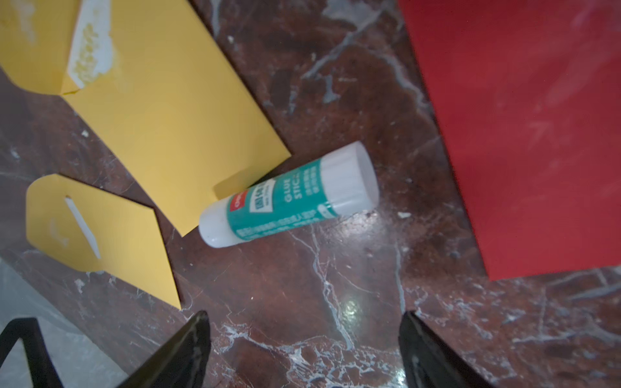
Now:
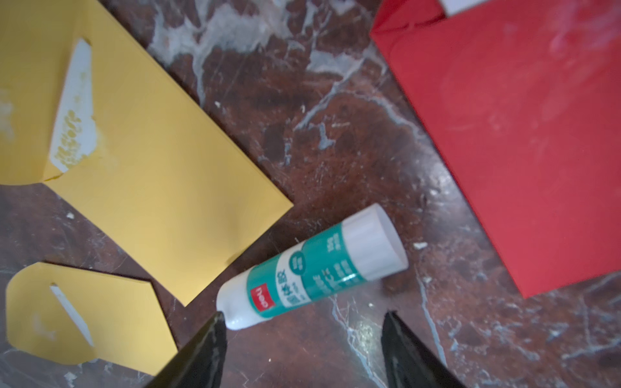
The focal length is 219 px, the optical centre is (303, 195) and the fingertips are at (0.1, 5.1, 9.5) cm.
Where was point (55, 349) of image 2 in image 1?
[68, 255]
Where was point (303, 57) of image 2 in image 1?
[321, 0]
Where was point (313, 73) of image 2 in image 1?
[328, 19]
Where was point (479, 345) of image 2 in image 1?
[440, 316]
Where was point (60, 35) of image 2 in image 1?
out of view
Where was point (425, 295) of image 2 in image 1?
[400, 263]
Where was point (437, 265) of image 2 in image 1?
[416, 236]
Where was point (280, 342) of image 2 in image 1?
[263, 284]
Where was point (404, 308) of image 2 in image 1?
[378, 272]
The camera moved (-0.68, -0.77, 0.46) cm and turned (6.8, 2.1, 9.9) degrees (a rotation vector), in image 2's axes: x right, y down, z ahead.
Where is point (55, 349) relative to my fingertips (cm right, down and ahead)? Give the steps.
In image 1: (68, 255)
Lens distortion: small, but non-square pixels can throw off triangulation
Depth by eye ≈ 19.1 cm
Right of the camera ≈ -21.7 cm
Down from the camera ≈ 12.6 cm
From the fingertips = (right, down, depth) - fingertips = (-21.7, 12.6, 19.1) - (0.1, 5.1, 9.5) = (-21.8, 7.5, 9.6) cm
Between the fingers? no
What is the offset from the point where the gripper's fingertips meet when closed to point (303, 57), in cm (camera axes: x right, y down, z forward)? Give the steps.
In image 1: (321, 0)
Lens distortion: small
Without the rotation = (321, 0) rotated by (-6.8, -2.1, -9.9) degrees = (283, 43)
Disparity in x = 283 - 303 = -20 px
Pixels from centre = 283 - 303 = -20 px
Depth = (focal length * move right - pixels from centre * move ahead) / disparity = (219 * (-0.68) - (-20) * 0.46) / (-20) = (-148.92 - (-9.2)) / (-20) = -139.72 / (-20) = 7.0 cm
Right of the camera ≈ 0.0 cm
Down from the camera ≈ -4.1 cm
From the fingertips = (right, down, depth) - fingertips = (0.0, -4.1, 7.0) - (0.1, 5.1, 9.5) = (-0.1, -9.2, -2.5) cm
Between the fingers? no
